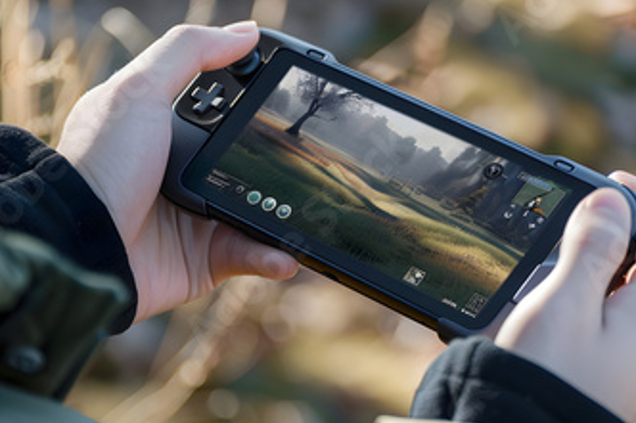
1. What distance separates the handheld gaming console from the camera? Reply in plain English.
Its depth is about 66.6 cm.
